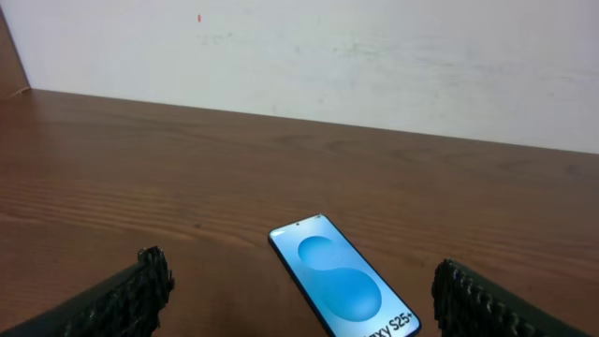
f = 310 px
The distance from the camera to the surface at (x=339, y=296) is 273 millimeters.
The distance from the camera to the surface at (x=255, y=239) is 333 millimeters.
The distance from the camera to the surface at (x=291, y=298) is 276 millimeters.
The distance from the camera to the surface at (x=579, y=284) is 325 millimeters.
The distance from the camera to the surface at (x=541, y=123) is 612 millimeters.
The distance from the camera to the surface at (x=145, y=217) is 342 millimeters.
